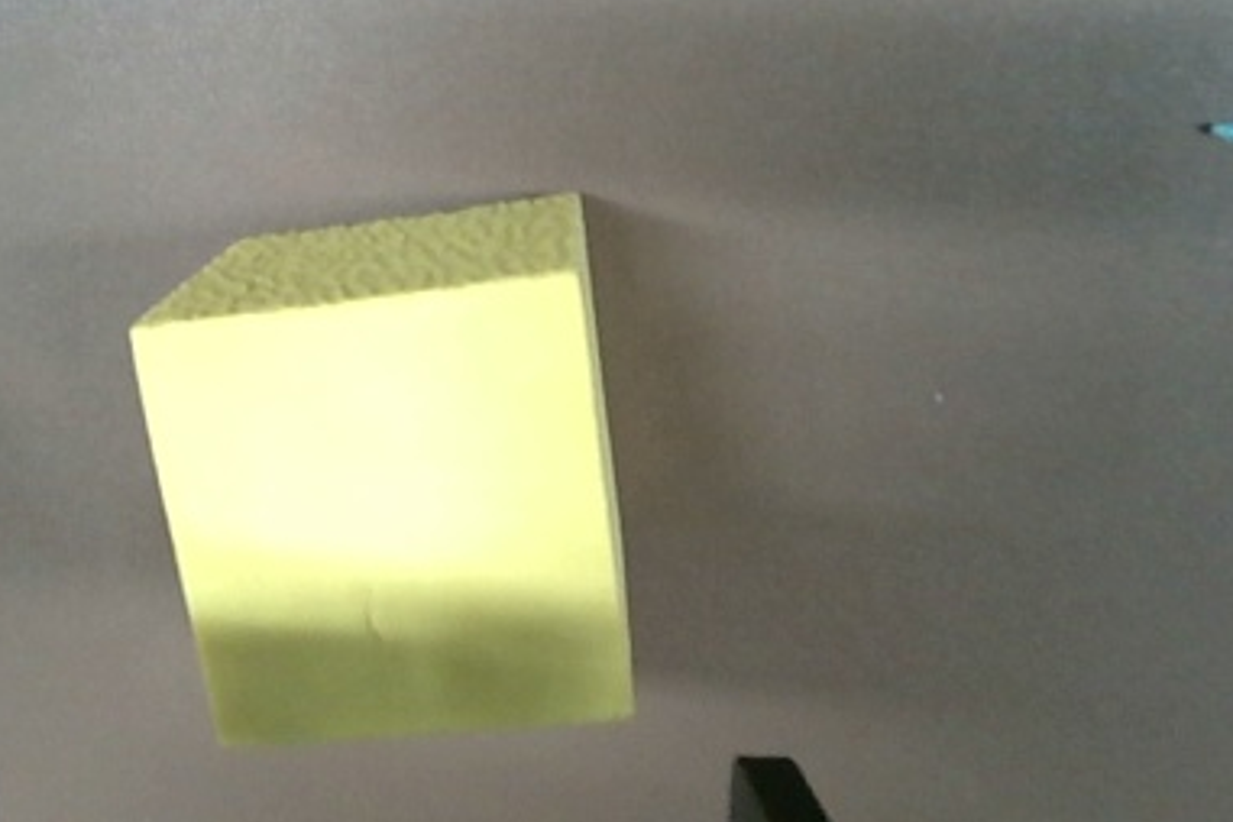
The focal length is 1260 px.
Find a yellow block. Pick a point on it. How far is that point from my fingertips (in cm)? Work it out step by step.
Where the fingertips would meet: pixel (361, 818), depth: about 16.4 cm
Yellow block: pixel (377, 393), depth: about 16.2 cm
Forward = object depth - fingertip depth = 16.2 - 16.4 = -0.2 cm
Right of the fingertips: about 0.2 cm
Down from the fingertips: about -5.6 cm
Total distance = sqrt(forward^2 + right^2 + down^2) = sqrt((-0.2)^2 + 0.2^2 + (-5.6)^2) = 5.6 cm
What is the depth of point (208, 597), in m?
0.17
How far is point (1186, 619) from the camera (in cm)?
22.1
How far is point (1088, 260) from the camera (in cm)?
20.6
